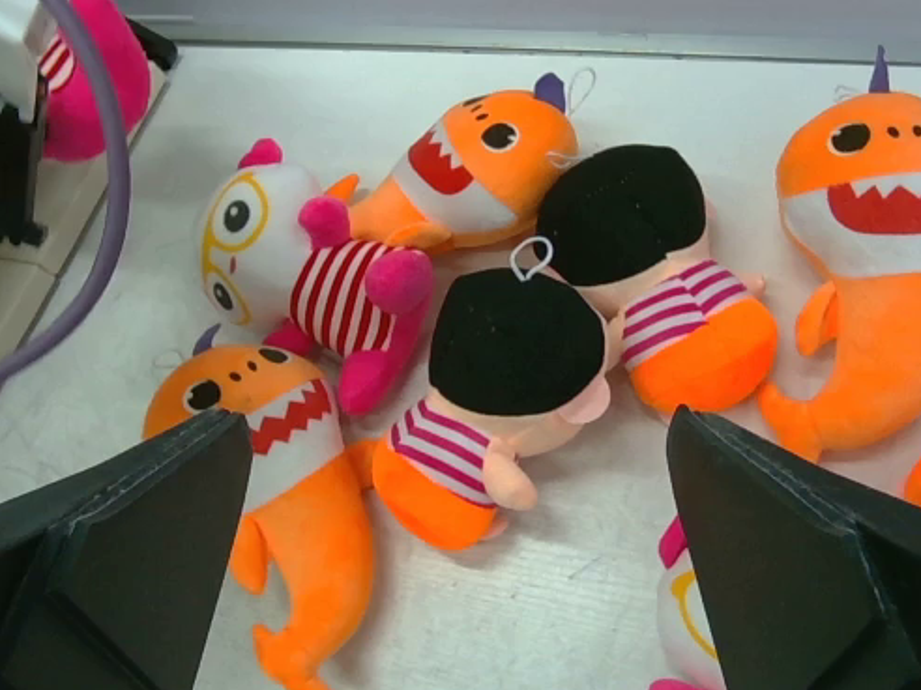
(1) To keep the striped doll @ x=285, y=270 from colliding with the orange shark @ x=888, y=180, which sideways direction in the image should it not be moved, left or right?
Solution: right
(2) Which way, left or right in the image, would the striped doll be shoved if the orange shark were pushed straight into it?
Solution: left
